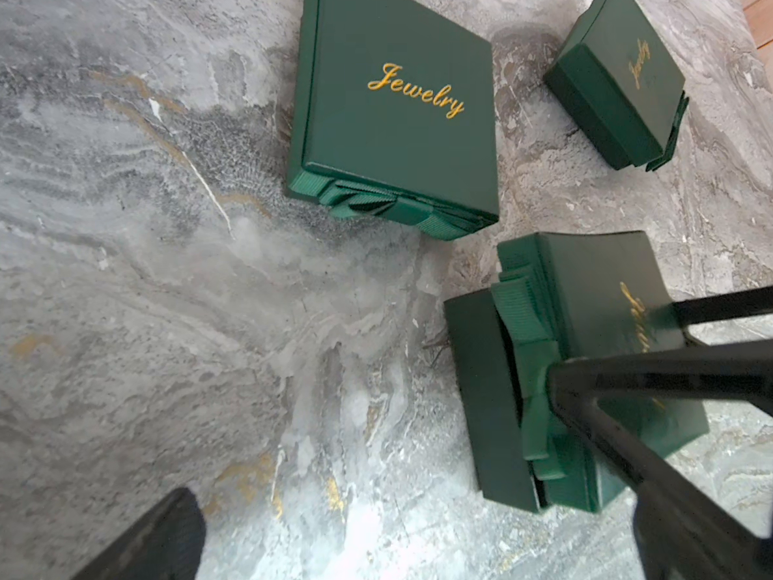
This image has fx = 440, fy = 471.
Pretend the robot grabs the small green box at <615, 79> and brings it to the large flat green Jewelry box at <391, 98>. Does the gripper carry it left or right in the frame?
1. right 2. left
=> 2.
Up or down: which image direction moves the gripper toward the small green box at <615, 79>?
1. up 2. down
=> 1.
Using the small green box at <615, 79> as the baseline, is the large flat green Jewelry box at <391, 98> closer to the camera or farther from it?
1. farther 2. closer
=> 2.
